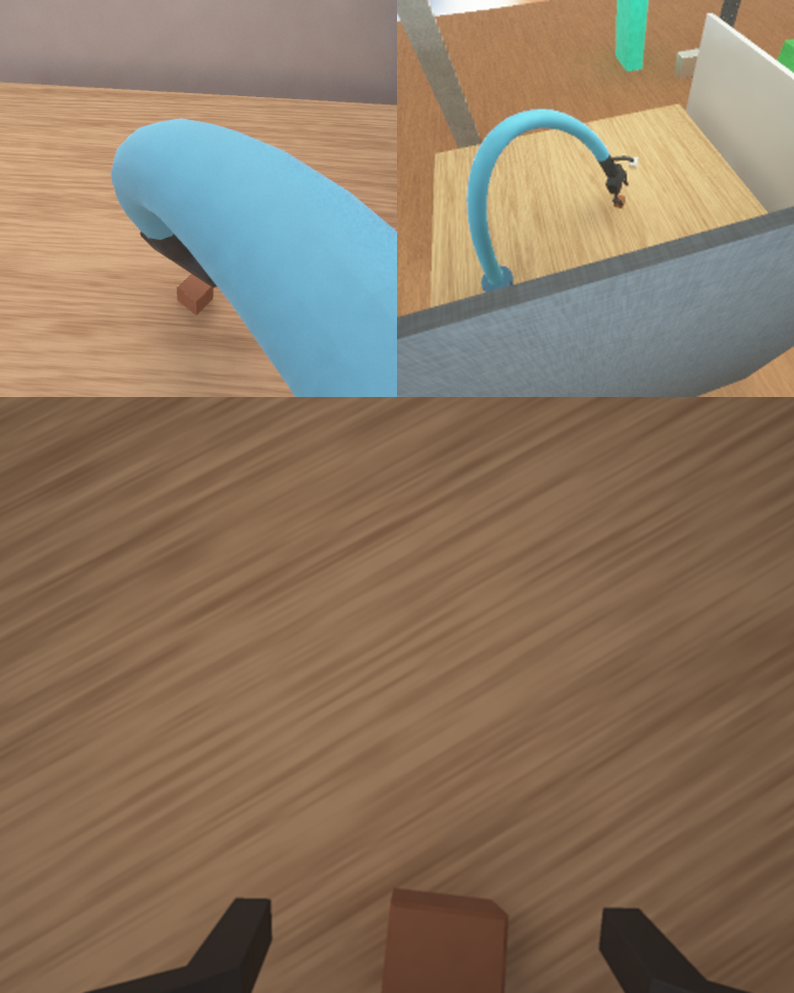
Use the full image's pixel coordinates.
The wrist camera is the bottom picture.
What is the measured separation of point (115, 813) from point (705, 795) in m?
0.21

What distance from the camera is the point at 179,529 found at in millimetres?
206

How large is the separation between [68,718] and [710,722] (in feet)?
0.77

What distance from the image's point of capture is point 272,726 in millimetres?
185

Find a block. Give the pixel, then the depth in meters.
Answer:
[443,966], 0.134 meters

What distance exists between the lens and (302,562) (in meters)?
0.20

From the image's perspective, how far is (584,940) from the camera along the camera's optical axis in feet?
0.54

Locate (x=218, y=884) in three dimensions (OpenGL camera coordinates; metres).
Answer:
(-0.061, -0.065, -0.172)

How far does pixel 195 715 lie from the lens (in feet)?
0.61

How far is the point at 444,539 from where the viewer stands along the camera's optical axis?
0.20 meters

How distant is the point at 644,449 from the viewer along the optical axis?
0.21m

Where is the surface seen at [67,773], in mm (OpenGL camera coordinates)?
(-120, -29, -182)

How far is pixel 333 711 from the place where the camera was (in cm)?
18.6

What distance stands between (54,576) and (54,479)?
4.6 centimetres

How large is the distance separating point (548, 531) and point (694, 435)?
7.6 centimetres
